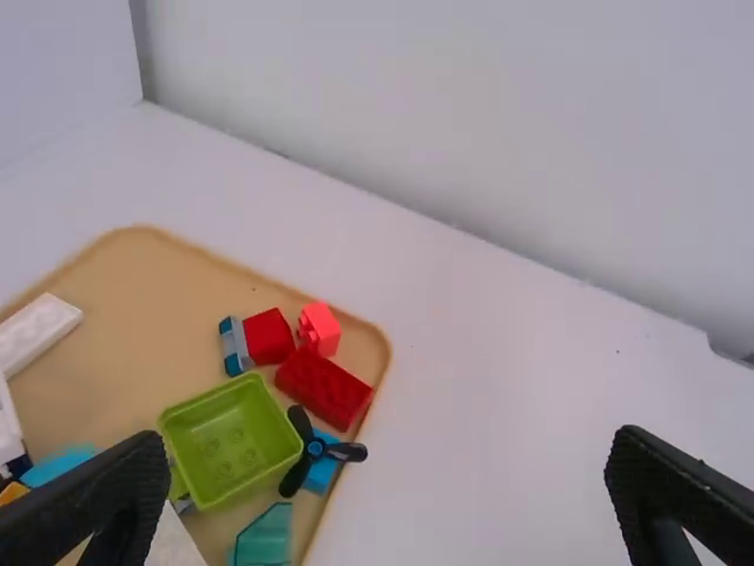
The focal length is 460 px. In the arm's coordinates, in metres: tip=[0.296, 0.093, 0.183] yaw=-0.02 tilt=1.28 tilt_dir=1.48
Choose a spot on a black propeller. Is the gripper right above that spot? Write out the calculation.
Black propeller: at (313, 451)
Where the gripper would land: below the image
Error right in the image ~ -0.005 m
Error up in the image ~ 0.097 m
Image right, in the arm's axes = (cos(yaw), sin(yaw)) = (cos(-0.02), sin(-0.02)) = (1.000, -0.020)
Image up, in the arm's axes = (-sin(yaw), cos(yaw)) = (0.020, 1.000)
Move = error right * image right + error up * image up = -0.005 * (1.000, -0.020) + 0.097 * (0.020, 1.000) = (-0.003, 0.097) m
Goal = tip + move = (0.296, 0.093) + (-0.003, 0.097) = (0.293, 0.190) m
Distance to move = sqrt((-0.003)**2 + 0.097**2) = 0.097 m
Lined up (within 0.02 m)? 0.097 >= 0.02, so no
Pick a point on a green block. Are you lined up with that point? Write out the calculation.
Green block: at (230, 439)
Where the gripper would land: below the image
Error right in the image ~ -0.058 m
Error up in the image ~ 0.099 m
Image right, in the arm's axes = (cos(yaw), sin(yaw)) = (cos(-0.02), sin(-0.02)) = (1.000, -0.020)
Image up, in the arm's axes = (-sin(yaw), cos(yaw)) = (0.020, 1.000)
Move = error right * image right + error up * image up = -0.058 * (1.000, -0.020) + 0.099 * (0.020, 1.000) = (-0.056, 0.100) m
Goal = tip + move = (0.296, 0.093) + (-0.056, 0.100) = (0.240, 0.193) m
Distance to move = sqrt((-0.056)**2 + 0.100**2) = 0.115 m
Lined up (within 0.02 m)? 0.115 >= 0.02, so no
